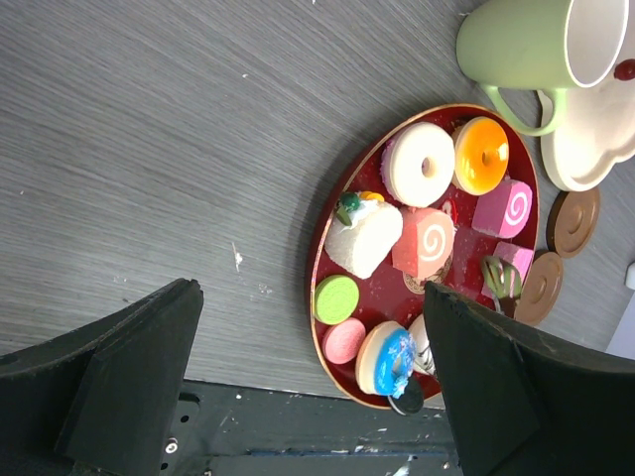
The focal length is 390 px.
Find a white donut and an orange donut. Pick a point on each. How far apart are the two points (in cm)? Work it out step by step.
White donut: at (418, 187), depth ~ 31.5 cm
Orange donut: at (481, 146), depth ~ 34.3 cm
Offset across the image ~ 7.6 cm
Depth offset = 34.3 - 31.5 = 2.8 cm
Distance = sqrt(offset across the image**2 + depth offset**2) = sqrt(7.6**2 + 2.8**2) = 8.1 cm
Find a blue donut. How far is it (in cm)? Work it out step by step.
Location: (395, 359)
Edges: (387, 395), (403, 329)
Span in the image = sqrt((403 - 387)**2 + (395 - 329)**2) = 68 px
True span ~ 6.2 cm
Distance from the camera = focal length * true span / span in the image = 390 * 6.2 / 68 = 35.6 cm
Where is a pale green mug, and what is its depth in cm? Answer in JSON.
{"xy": [554, 47], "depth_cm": 26.6}
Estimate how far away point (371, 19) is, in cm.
29.1
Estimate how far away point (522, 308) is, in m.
0.504
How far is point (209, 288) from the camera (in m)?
0.280
